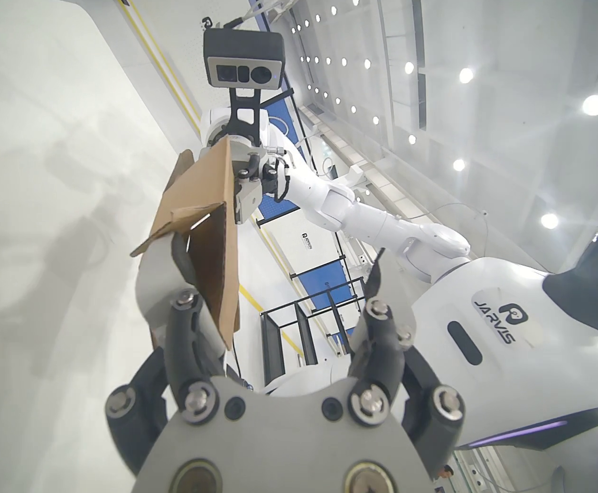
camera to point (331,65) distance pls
588.8 cm.
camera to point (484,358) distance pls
31.5 cm.
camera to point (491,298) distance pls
34.6 cm.
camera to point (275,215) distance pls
358.0 cm.
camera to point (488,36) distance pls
273.0 cm.
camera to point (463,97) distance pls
346.3 cm.
